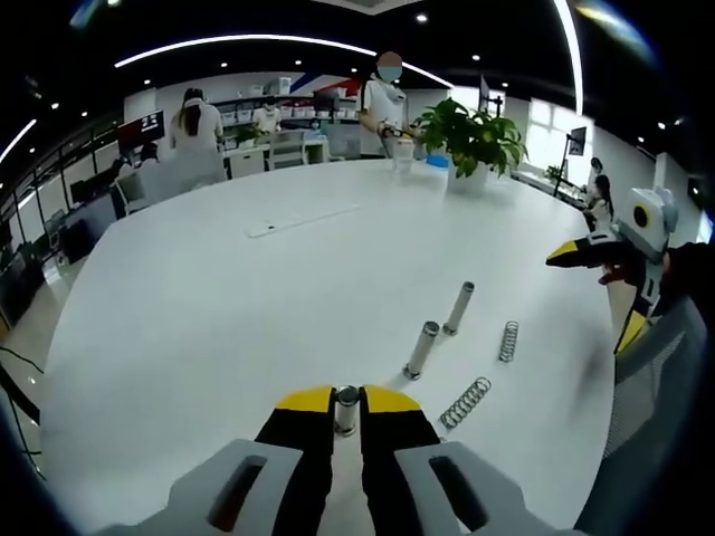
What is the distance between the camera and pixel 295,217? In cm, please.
About 45.9 cm.

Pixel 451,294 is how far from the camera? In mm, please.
About 275 mm.

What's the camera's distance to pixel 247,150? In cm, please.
About 231.2 cm.

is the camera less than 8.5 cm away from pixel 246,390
No.

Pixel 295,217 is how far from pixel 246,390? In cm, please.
About 36.5 cm.

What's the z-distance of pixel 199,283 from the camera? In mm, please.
About 276 mm.

